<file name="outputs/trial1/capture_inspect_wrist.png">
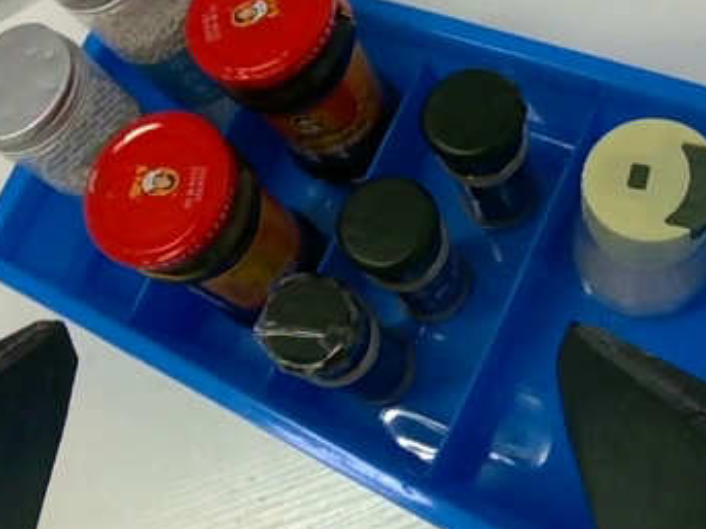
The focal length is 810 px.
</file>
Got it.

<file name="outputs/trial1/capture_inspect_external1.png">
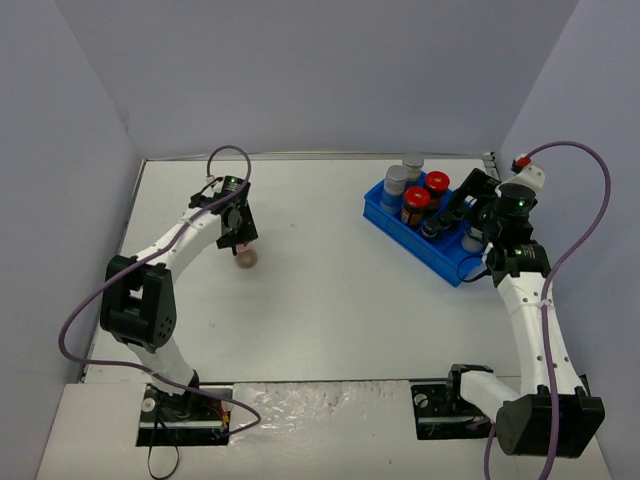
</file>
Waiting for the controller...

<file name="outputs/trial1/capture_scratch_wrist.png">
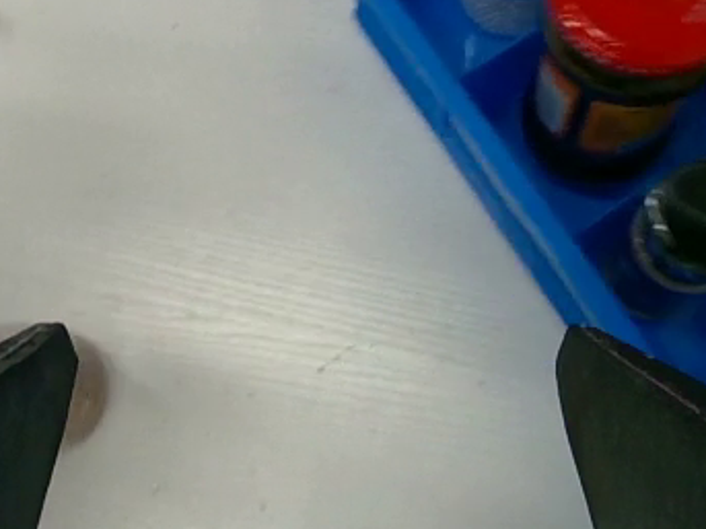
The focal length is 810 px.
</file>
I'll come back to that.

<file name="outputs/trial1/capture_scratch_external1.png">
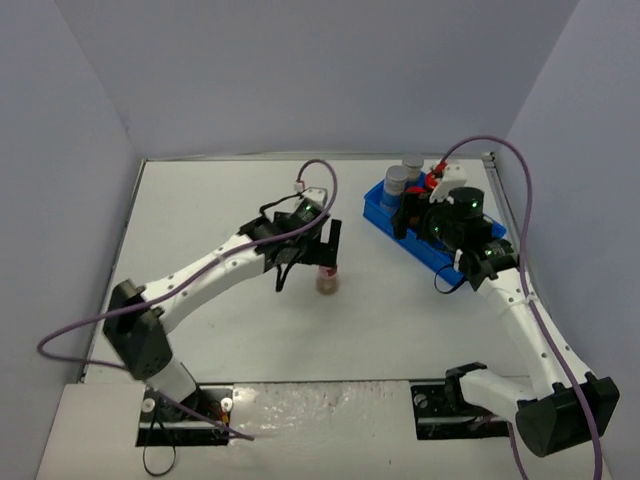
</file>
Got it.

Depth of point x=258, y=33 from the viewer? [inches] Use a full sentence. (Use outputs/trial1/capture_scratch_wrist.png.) From the lens, point x=258, y=33 is about 16.8in away.
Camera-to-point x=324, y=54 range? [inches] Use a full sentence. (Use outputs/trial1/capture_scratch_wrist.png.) By my estimate, point x=324, y=54 is 16.5in from the camera.
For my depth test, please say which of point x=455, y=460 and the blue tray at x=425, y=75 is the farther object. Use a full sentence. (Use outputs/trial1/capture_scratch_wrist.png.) Comparing how far point x=455, y=460 and the blue tray at x=425, y=75 are from the camera, the farther is point x=455, y=460.
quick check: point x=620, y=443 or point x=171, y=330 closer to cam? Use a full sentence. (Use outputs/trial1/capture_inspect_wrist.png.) In the comparison between point x=620, y=443 and point x=171, y=330, the closer to the camera is point x=620, y=443.
